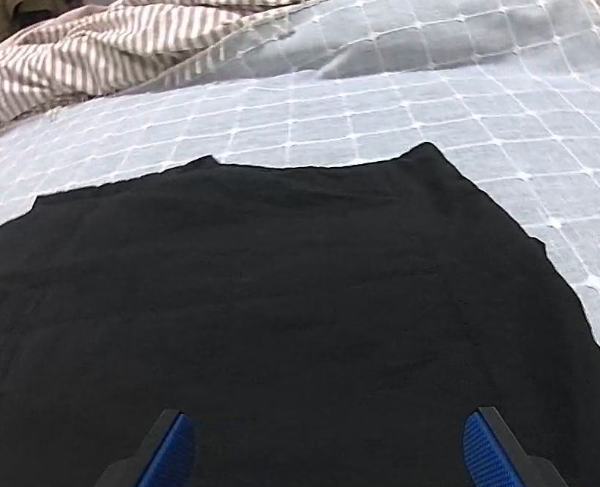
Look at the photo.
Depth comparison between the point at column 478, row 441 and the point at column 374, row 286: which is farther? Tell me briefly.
Probably the point at column 374, row 286.

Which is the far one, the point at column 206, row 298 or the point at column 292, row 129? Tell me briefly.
the point at column 292, row 129

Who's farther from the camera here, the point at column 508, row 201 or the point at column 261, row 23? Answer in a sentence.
The point at column 261, row 23 is more distant.

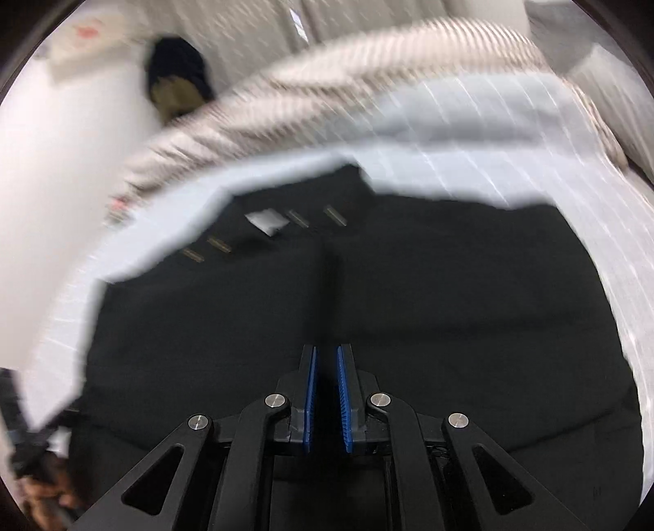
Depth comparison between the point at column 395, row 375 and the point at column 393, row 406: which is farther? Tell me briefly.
Probably the point at column 395, row 375.

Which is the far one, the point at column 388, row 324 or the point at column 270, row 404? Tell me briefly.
the point at column 388, row 324

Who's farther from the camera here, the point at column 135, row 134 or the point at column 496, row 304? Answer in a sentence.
The point at column 135, row 134 is more distant.

